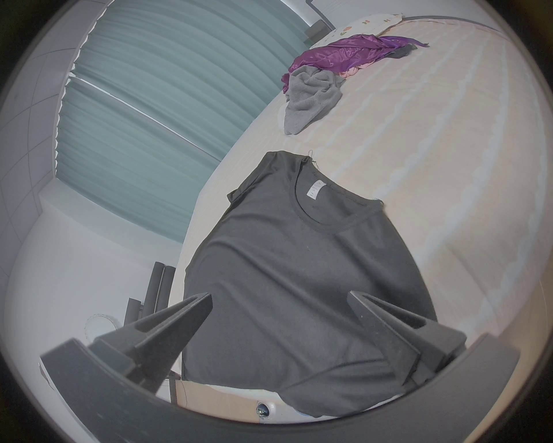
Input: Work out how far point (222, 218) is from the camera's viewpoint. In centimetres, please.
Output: 47.2
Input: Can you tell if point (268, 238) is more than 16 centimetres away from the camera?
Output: yes
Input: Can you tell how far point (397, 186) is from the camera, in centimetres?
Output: 13.5
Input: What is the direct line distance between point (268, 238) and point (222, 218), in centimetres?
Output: 27.2
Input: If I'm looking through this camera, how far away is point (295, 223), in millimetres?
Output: 227
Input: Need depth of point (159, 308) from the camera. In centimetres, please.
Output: 146.4
